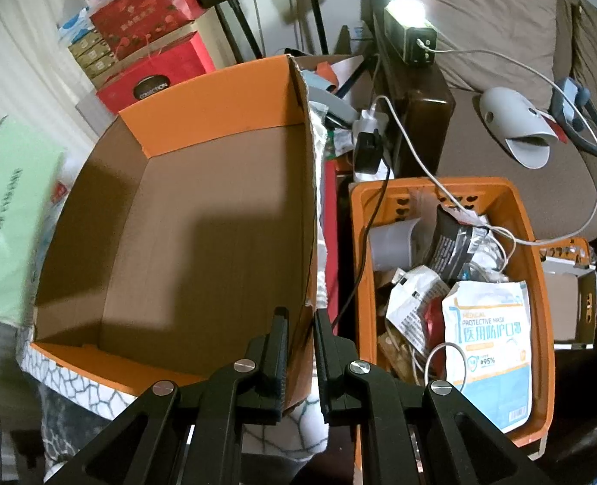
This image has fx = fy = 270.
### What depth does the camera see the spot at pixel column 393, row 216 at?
About 0.348m

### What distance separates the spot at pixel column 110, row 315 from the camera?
About 0.229m

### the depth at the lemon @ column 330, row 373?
Not in this picture

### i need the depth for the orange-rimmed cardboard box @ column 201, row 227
About 0.254m

